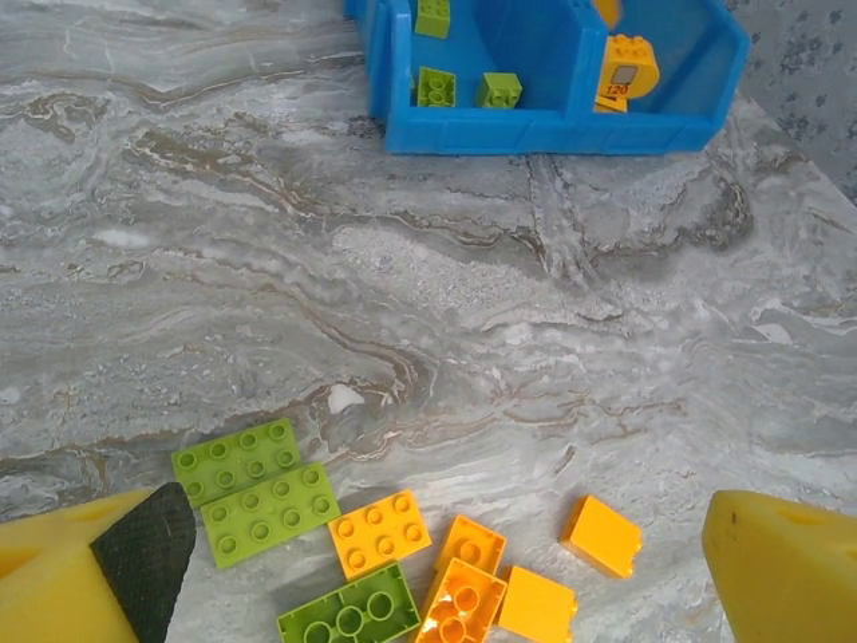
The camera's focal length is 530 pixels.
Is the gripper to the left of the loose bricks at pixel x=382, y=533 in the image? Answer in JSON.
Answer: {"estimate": false}
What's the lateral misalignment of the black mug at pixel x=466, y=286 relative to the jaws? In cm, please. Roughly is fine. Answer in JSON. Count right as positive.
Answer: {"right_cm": null}
